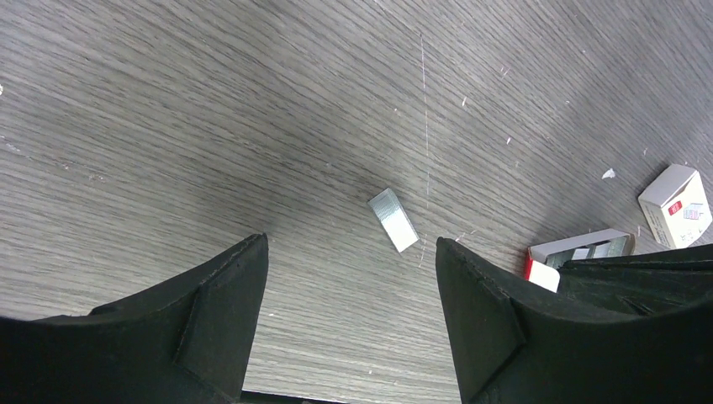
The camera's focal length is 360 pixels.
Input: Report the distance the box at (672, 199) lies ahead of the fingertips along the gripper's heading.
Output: 2.3 in.
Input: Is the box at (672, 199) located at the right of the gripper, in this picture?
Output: Yes.
